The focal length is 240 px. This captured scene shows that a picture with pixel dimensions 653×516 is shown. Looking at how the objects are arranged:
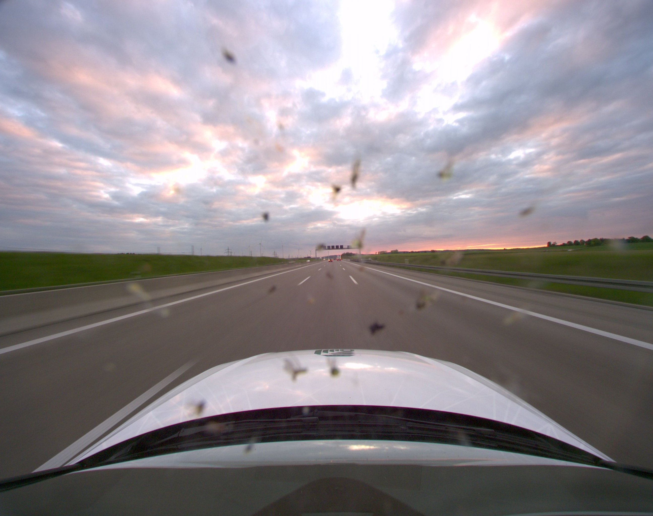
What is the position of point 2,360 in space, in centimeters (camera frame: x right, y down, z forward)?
(-513, 160, 382)

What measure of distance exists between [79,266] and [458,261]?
42.4 meters

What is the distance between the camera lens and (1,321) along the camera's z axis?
5144mm

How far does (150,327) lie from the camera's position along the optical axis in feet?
18.3

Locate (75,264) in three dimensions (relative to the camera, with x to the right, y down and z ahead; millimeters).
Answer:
(-30133, 981, 28833)

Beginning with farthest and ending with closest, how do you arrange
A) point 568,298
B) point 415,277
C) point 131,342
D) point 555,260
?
point 415,277 → point 555,260 → point 568,298 → point 131,342

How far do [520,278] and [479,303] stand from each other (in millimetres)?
6118

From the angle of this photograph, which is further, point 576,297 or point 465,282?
point 465,282

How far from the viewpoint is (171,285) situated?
10.5m

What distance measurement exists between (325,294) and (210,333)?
18.9 ft

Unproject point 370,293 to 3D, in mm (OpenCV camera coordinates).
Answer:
(1688, 1565, 10363)

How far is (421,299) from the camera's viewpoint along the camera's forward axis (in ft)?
28.8

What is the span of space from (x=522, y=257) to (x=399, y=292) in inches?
436

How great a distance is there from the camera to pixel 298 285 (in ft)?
46.5

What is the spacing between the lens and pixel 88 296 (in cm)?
703

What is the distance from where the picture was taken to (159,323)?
5908mm

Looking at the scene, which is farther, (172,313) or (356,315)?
(172,313)

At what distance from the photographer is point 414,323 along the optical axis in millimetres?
5578

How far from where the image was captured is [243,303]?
8.30m

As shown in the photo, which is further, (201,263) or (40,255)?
(201,263)

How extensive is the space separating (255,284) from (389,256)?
150 feet

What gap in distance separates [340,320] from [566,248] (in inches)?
598

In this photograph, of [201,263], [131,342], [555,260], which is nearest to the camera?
[131,342]
